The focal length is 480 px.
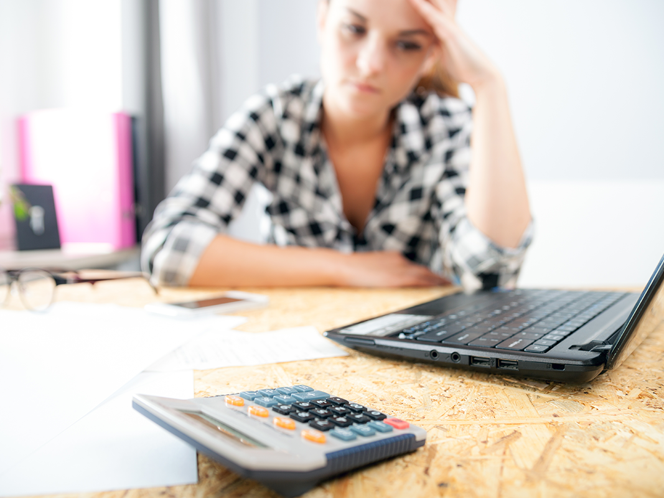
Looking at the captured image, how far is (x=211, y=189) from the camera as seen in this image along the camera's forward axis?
106 centimetres

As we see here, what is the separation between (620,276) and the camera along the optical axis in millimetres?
2023

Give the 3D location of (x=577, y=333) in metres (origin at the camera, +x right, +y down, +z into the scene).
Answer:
(0.22, 0.08, 0.44)

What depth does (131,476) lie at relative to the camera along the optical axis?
243 mm

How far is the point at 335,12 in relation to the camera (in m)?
0.99

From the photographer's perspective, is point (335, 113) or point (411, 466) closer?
point (411, 466)

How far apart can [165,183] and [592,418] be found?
1977mm

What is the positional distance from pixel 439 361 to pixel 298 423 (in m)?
0.18

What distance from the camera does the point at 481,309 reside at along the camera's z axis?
22.9 inches

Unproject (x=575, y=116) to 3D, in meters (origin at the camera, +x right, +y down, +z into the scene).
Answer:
(1.07, -0.58, 2.13)

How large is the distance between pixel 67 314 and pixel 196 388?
0.37 meters

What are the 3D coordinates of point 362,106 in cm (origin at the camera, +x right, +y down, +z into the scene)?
(6, -31, 103)

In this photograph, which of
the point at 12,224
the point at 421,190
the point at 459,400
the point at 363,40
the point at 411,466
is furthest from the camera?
the point at 12,224

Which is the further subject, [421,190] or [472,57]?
[421,190]

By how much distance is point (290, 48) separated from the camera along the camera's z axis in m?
2.19

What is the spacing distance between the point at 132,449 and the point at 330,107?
40.6 inches

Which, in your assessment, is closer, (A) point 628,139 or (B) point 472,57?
(B) point 472,57

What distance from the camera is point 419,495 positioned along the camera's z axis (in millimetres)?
228

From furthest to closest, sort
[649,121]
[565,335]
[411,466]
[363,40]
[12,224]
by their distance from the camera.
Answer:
[649,121]
[12,224]
[363,40]
[565,335]
[411,466]

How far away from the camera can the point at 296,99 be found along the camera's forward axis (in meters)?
1.21

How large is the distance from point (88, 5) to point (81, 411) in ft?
6.74

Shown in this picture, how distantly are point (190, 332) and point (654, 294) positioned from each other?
0.44 metres

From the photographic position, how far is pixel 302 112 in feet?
3.97
